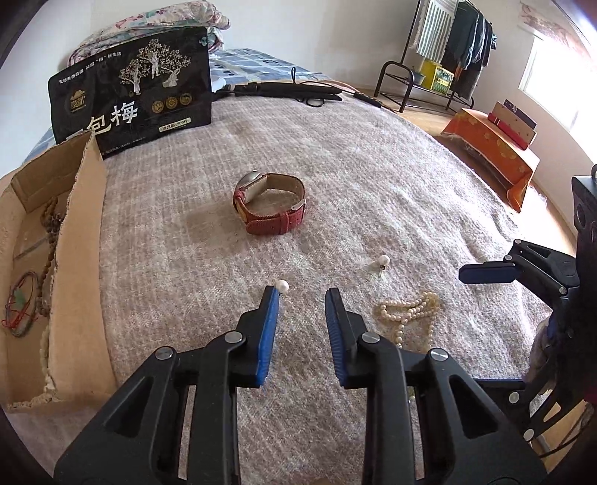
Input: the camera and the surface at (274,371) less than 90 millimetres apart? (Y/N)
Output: N
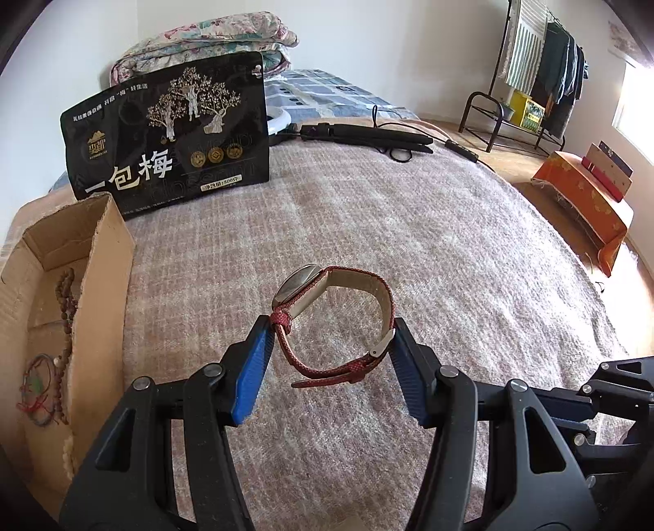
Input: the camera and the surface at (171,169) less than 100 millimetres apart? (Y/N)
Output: N
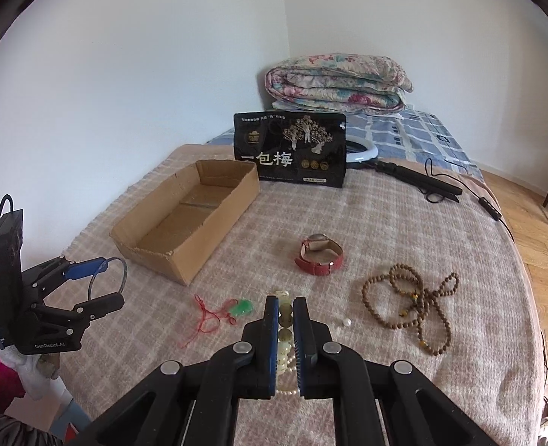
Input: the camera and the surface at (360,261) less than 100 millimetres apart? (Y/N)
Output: N
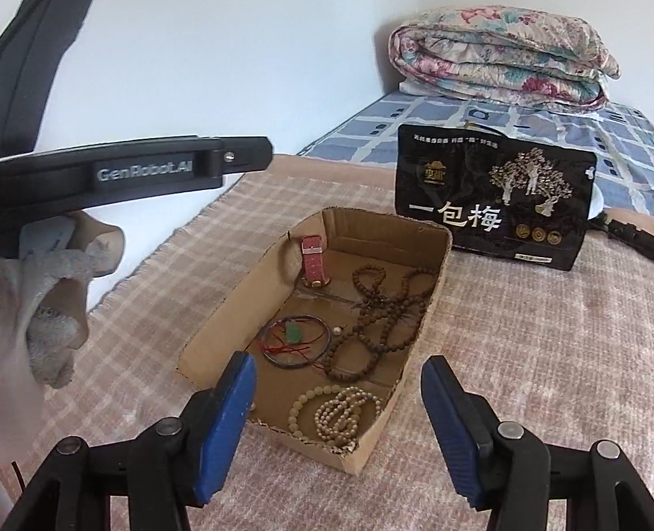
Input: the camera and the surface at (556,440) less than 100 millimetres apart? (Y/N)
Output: N
